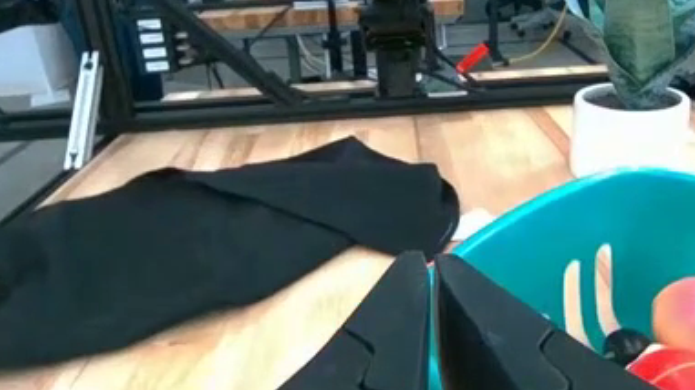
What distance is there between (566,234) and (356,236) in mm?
197

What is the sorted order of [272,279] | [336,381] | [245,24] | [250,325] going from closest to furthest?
1. [336,381]
2. [250,325]
3. [272,279]
4. [245,24]

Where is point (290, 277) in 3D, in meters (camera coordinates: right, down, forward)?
(-0.039, 0.058, 0.421)

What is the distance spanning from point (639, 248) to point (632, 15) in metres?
0.204

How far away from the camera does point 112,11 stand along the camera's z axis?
0.709 metres

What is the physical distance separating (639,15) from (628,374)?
436 millimetres

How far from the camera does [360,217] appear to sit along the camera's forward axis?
18.51 inches

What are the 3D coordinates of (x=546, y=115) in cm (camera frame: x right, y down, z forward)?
(23.9, -9.5, 69.6)

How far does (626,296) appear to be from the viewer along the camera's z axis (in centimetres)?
32.4

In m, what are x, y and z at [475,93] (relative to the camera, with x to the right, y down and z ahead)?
(0.161, -0.127, 0.734)

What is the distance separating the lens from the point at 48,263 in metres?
0.422

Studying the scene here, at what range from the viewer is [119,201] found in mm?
508

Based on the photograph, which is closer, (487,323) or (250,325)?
(487,323)

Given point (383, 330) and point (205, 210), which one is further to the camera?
point (205, 210)

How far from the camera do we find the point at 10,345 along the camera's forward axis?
368mm

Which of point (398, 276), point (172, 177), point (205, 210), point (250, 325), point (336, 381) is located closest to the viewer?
point (336, 381)

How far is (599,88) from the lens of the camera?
542mm

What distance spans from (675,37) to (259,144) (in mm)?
437

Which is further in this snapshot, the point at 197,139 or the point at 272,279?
the point at 197,139

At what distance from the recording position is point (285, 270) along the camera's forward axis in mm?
426

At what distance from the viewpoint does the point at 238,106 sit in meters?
0.768

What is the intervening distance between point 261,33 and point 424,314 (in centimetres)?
171.3

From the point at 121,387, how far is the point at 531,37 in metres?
4.618
